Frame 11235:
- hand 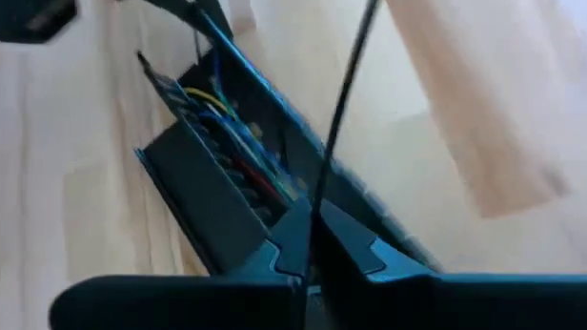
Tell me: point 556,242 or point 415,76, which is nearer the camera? point 556,242
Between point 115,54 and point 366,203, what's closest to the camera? point 366,203
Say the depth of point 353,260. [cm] 6.4cm
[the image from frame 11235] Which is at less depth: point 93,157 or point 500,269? point 500,269
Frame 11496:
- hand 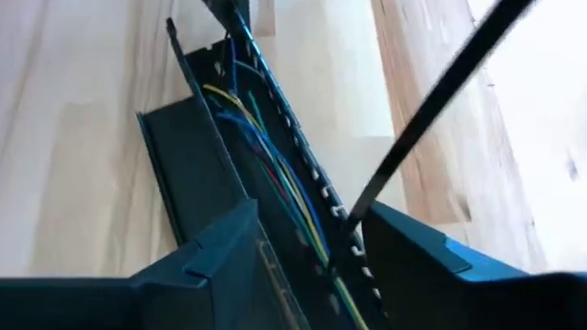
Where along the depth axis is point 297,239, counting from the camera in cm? 22.1cm
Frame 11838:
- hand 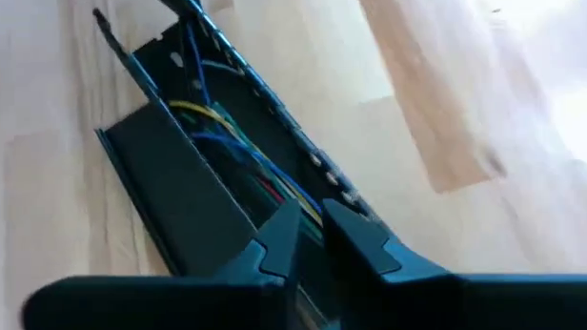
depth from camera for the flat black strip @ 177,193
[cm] 20.0cm
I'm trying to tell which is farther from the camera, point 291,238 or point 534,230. point 534,230
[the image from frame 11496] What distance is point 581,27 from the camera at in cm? 28.1cm
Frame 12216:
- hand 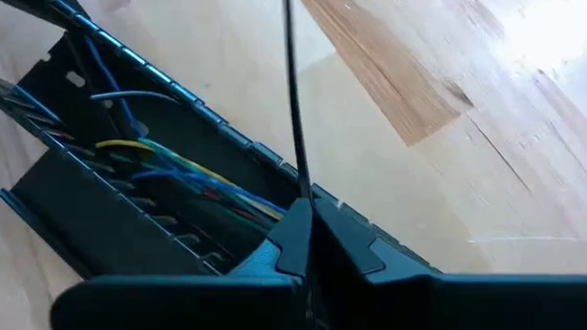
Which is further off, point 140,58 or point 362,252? point 140,58
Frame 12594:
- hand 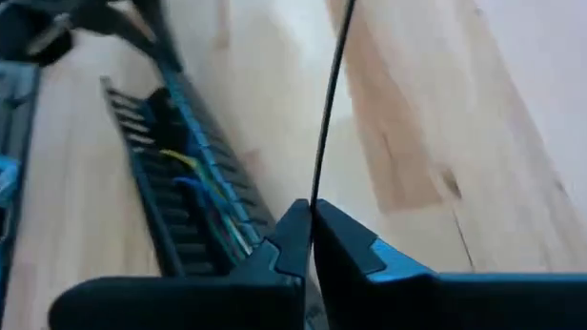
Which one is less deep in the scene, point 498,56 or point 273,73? point 498,56
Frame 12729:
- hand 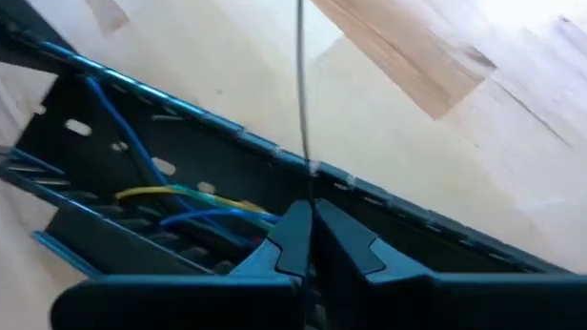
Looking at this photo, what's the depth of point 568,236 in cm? 14.9cm
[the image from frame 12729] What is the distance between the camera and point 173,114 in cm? 17.1cm
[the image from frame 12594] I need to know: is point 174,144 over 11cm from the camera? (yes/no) yes
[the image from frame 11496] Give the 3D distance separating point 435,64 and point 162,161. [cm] 24.3cm
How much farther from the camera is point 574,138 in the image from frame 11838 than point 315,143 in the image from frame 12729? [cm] 3.0cm
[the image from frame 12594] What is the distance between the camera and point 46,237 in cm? 31.6cm
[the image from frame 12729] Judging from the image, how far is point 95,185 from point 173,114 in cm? 5.9cm
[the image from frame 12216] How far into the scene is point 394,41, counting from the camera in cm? 18.4cm
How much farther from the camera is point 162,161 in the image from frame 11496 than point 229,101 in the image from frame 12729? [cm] 6.3cm
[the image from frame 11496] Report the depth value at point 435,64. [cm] 26.8cm
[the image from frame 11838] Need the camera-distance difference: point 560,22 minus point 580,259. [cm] 3.7cm
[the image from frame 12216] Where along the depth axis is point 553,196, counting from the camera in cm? 16.3cm
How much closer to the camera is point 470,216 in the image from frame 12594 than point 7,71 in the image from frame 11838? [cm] 5.5cm
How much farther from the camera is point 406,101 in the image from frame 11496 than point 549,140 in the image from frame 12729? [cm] 10.0cm
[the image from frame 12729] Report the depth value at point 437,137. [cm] 16.2cm
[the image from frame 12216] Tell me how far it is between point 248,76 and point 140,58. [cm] 6.5cm
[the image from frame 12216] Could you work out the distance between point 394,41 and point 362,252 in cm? 15.5cm
